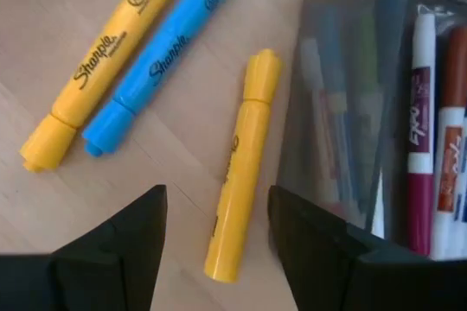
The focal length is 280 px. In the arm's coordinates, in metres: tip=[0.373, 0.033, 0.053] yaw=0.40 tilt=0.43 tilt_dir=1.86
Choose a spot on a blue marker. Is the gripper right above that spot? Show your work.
Blue marker: at (105, 132)
Going straight down, the gripper lands at: (208, 195)
Error right in the image ~ -0.051 m
Error up in the image ~ 0.030 m
Image right, in the arm's axes = (cos(yaw), sin(yaw)) = (cos(0.40), sin(0.40)) = (0.921, 0.389)
Image up, in the arm's axes = (-sin(yaw), cos(yaw)) = (-0.389, 0.921)
Move = error right * image right + error up * image up = -0.051 * (0.921, 0.389) + 0.030 * (-0.389, 0.921) = (-0.059, 0.008) m
New position = tip + move = (0.373, 0.033) + (-0.059, 0.008) = (0.314, 0.041) m
Distance to move = sqrt((-0.059)**2 + 0.008**2) = 0.060 m
Lined up (within 0.02 m)? 0.060 >= 0.02, so no
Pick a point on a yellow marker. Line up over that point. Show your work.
Yellow marker: at (224, 256)
Going straight down, the gripper lands at: (208, 195)
Error right in the image ~ 0.006 m
Error up in the image ~ -0.029 m
Image right, in the arm's axes = (cos(yaw), sin(yaw)) = (cos(0.40), sin(0.40)) = (0.921, 0.389)
Image up, in the arm's axes = (-sin(yaw), cos(yaw)) = (-0.389, 0.921)
Move = error right * image right + error up * image up = 0.006 * (0.921, 0.389) + (-0.029) * (-0.389, 0.921) = (0.017, -0.024) m
New position = tip + move = (0.373, 0.033) + (0.017, -0.024) = (0.390, 0.009) m
Distance to move = sqrt(0.017**2 + (-0.024)**2) = 0.029 m
Already lined up (within 0.02 m)? 0.029 >= 0.02, so no
